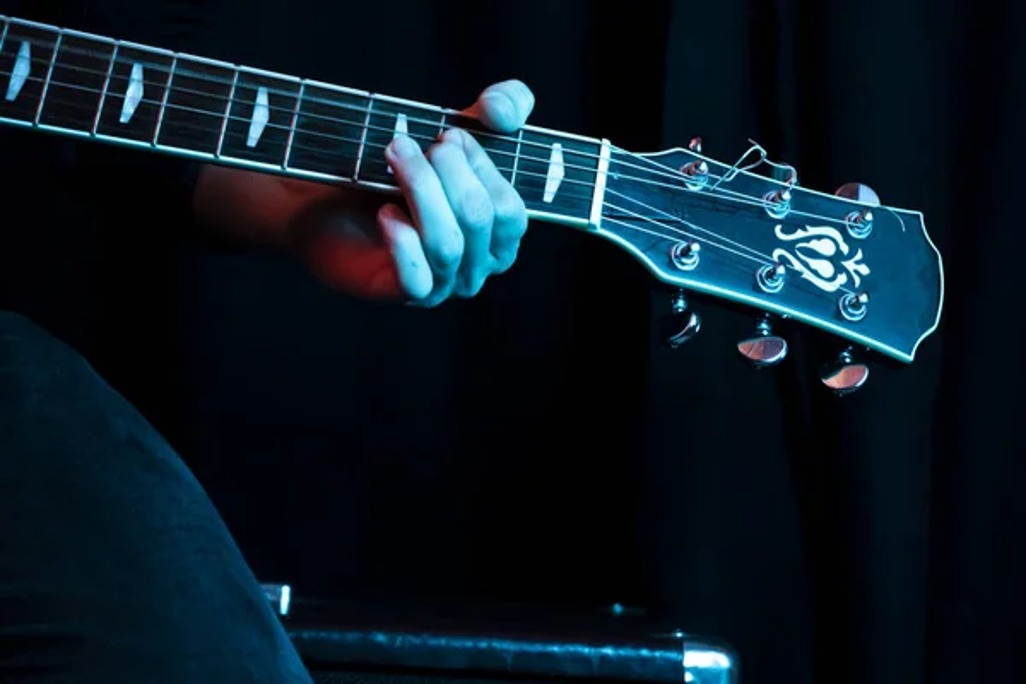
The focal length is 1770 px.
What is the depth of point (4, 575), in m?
0.591
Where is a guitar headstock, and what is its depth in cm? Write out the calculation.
Location: (777, 253)
Edge pixels: (606, 185), (937, 315)
Apparent size = √((937 - 606)² + (315 - 185)²) = 356 px
Physical size ≈ 14.7 cm
Distance = focal length · physical size / apparent size = 1770 · 14.7 / 356 = 73.1 cm
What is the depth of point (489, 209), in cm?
69.5
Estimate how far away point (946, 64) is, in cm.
89.8
